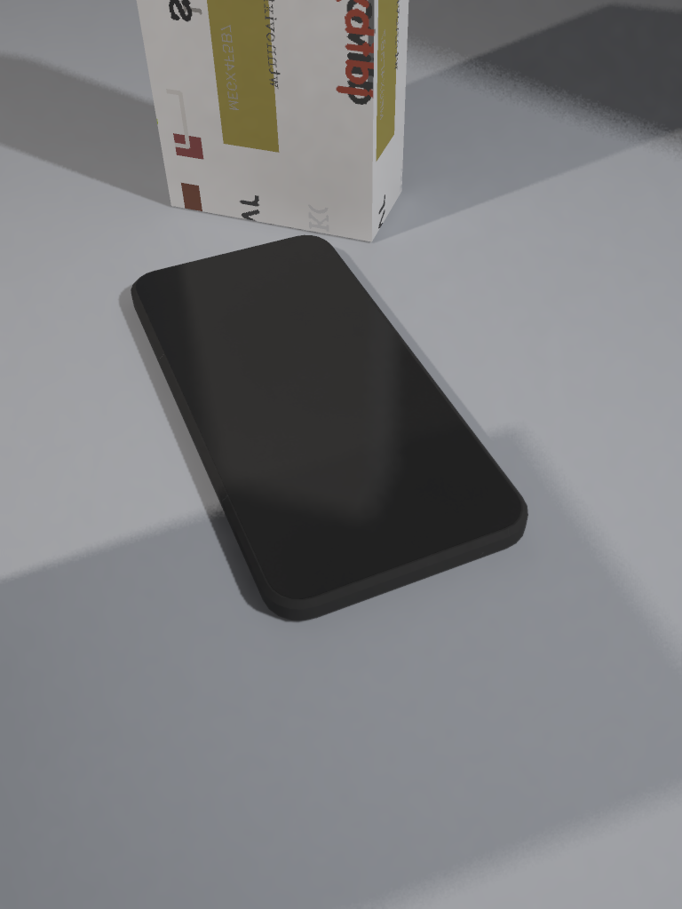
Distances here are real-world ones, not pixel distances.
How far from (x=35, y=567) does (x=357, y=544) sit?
8.5 cm

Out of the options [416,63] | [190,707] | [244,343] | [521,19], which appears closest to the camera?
[190,707]

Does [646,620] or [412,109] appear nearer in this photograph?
[646,620]

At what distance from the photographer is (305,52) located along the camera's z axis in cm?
29.8

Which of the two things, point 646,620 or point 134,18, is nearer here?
point 646,620

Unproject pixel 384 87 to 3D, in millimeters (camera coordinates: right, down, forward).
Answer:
(15, -127, 311)

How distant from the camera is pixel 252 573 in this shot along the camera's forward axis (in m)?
0.23

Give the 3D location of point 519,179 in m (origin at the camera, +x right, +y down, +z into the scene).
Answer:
(0.074, -0.115, 0.374)

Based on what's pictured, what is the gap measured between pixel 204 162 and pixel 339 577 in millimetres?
192

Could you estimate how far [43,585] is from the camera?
23.3cm

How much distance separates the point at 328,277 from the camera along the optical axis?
1.026ft

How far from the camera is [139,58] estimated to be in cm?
46.6

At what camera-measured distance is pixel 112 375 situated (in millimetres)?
291

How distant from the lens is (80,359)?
0.30m

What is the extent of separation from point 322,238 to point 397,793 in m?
0.22

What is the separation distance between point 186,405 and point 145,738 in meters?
0.10

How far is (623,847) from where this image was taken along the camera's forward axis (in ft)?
0.61

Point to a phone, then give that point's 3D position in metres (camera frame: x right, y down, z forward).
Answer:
(321, 428), at (-0.006, -0.008, 0.260)
